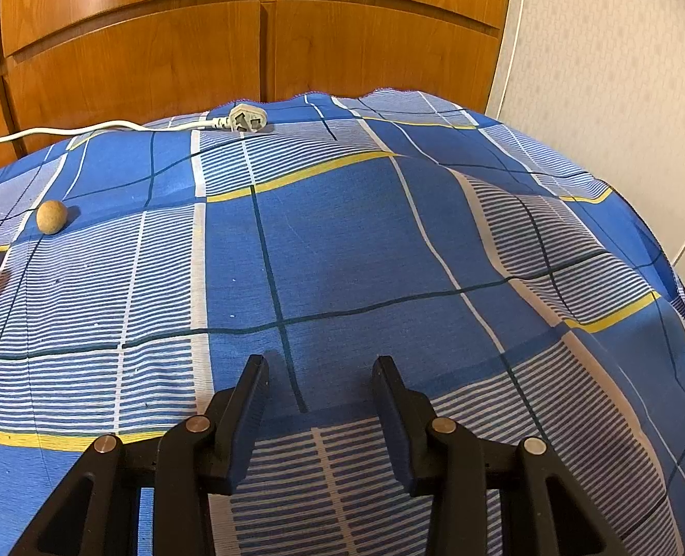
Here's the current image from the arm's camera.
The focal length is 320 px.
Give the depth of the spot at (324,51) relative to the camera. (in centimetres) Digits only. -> 33.3
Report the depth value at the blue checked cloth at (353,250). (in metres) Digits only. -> 0.169
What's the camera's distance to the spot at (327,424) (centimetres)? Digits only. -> 10.5
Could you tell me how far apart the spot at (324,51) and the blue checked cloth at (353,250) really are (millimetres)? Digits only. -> 323
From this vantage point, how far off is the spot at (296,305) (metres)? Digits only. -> 0.141
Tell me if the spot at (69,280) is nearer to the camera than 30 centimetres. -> yep
